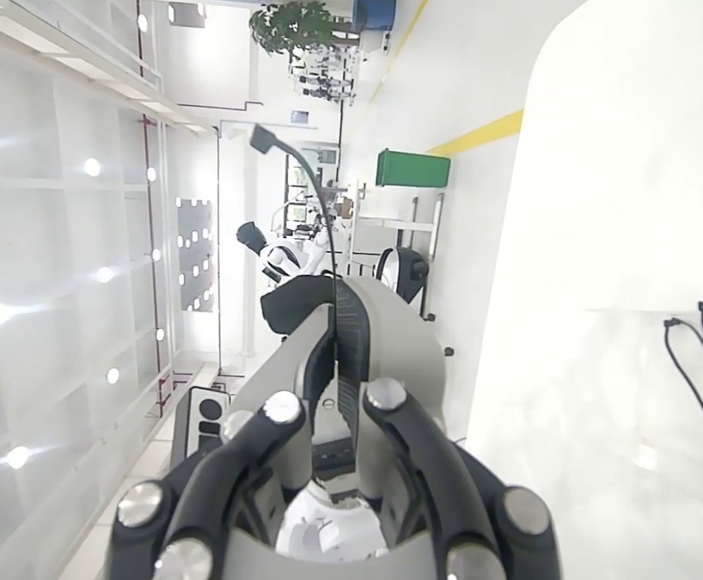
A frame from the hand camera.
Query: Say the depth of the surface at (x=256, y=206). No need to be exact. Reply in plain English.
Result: Depth: 7.0 meters.
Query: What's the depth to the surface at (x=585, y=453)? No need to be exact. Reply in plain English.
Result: Its depth is about 0.3 meters.
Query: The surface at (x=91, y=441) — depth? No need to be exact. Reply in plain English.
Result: Close to 5.4 meters.
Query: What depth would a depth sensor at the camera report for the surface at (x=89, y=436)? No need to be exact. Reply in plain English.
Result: I'd estimate 5.3 meters.
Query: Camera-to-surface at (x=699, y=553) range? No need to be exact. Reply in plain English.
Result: That's 0.2 meters.
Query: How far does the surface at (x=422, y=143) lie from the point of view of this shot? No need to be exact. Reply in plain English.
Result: Estimated at 3.4 meters.
